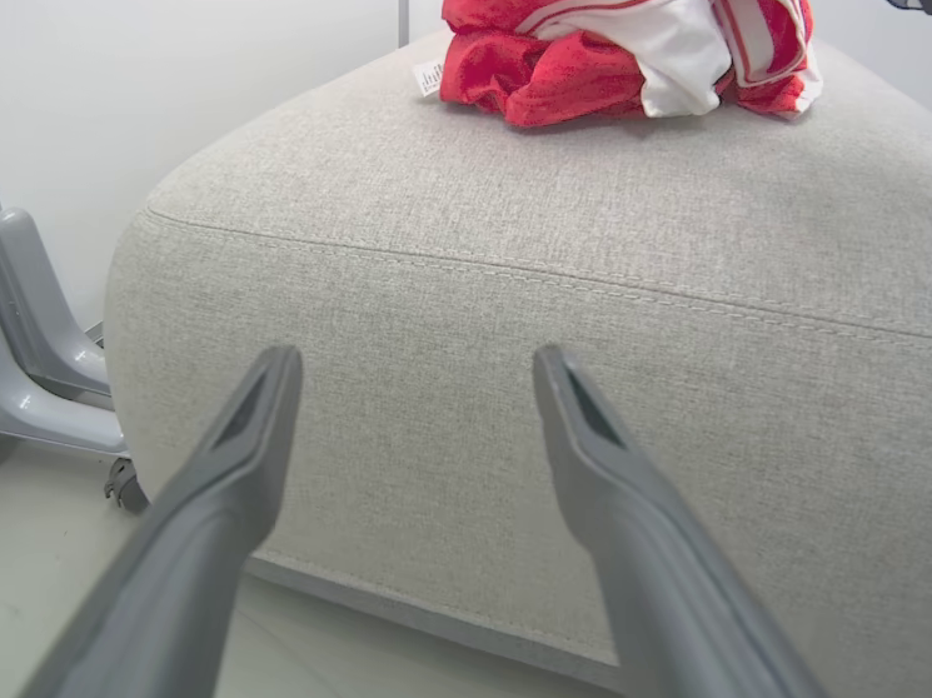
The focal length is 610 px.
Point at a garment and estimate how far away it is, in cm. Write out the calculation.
Pixel: (616, 18)
Edge pixels: (443, 7), (807, 7)
Span in the image = 807 - 443 = 364 px
Actual span ≈ 19.6 cm
Depth = focal length · actual span / span in the image = 610 · 19.6 / 364 = 32.8 cm
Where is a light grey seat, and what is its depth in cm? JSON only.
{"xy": [893, 372], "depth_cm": 22.9}
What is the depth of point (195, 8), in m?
0.745
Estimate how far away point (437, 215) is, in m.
0.291
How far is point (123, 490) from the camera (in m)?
0.551
